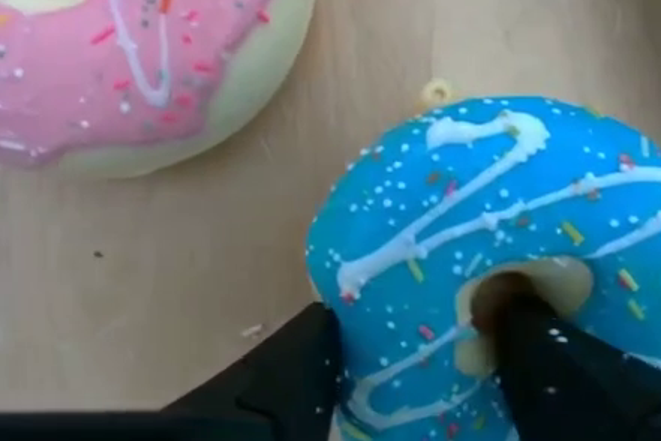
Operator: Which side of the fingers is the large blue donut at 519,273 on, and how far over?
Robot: right: 1.6 centimeters
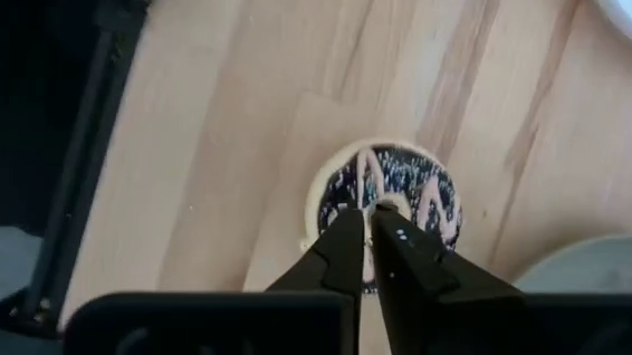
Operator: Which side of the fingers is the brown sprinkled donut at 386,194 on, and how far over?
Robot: right: 1.7 centimeters
